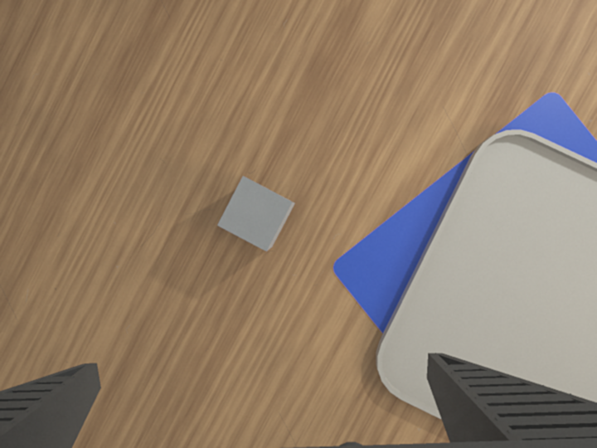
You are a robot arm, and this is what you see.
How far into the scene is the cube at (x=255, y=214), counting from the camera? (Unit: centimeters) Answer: 35.7 cm.
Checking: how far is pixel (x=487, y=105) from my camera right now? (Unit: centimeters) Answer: 39.2 cm.
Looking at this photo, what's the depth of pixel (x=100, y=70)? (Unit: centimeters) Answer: 40.6 cm.
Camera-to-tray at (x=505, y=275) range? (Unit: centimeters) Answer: 39.2 cm.
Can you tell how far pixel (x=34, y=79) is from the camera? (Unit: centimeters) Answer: 40.9 cm.
